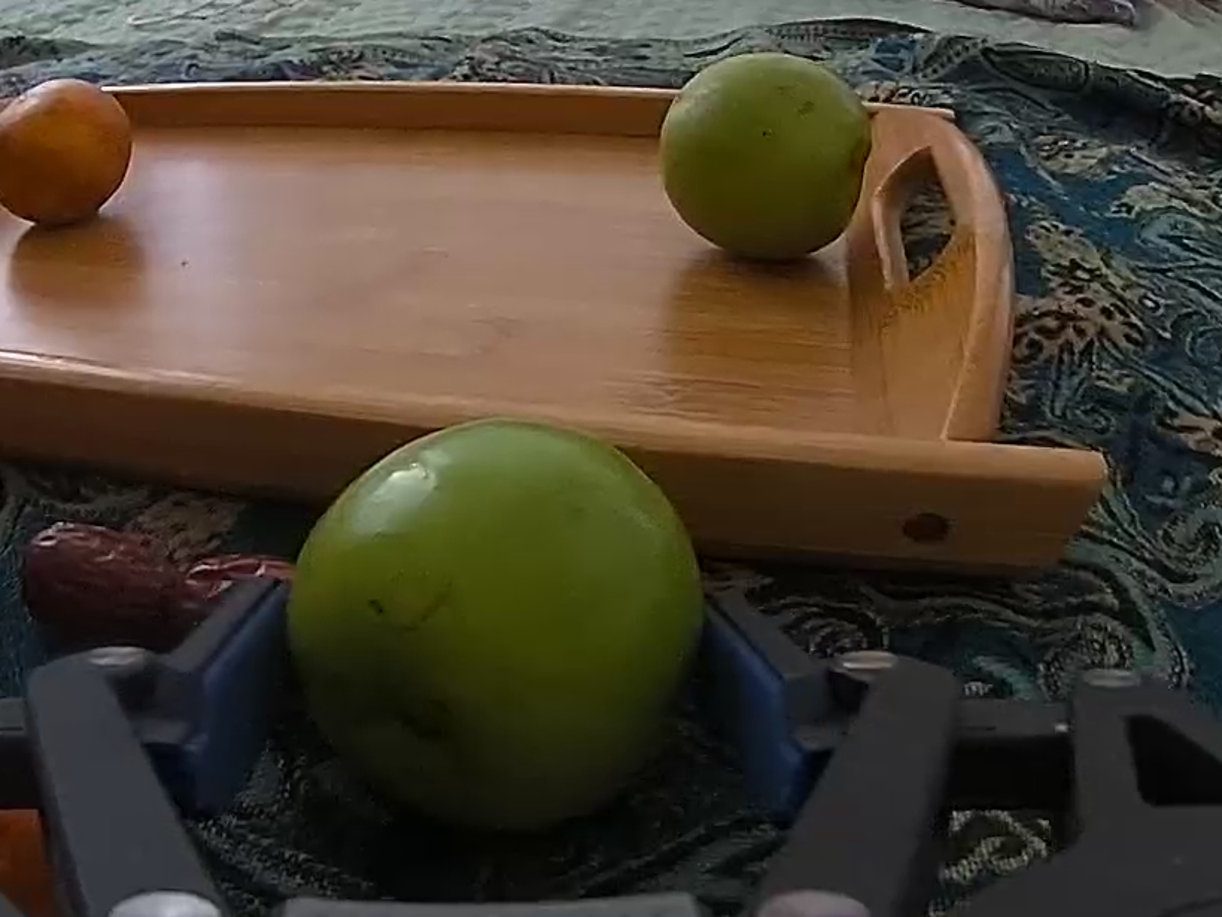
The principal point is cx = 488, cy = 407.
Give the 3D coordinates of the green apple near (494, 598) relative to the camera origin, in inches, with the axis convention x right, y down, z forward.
(0.0, 1.1, 4.5)
